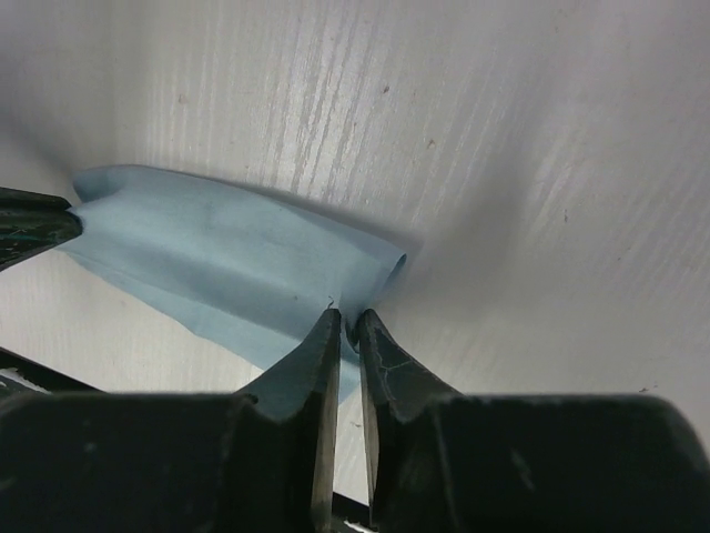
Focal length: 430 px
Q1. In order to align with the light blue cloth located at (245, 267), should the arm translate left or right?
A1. To reach the light blue cloth, the hand has to go left.

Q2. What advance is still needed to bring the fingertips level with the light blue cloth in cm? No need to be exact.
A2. Looking down the gripper's axis, the fingertips are behind the light blue cloth by 2 centimeters.

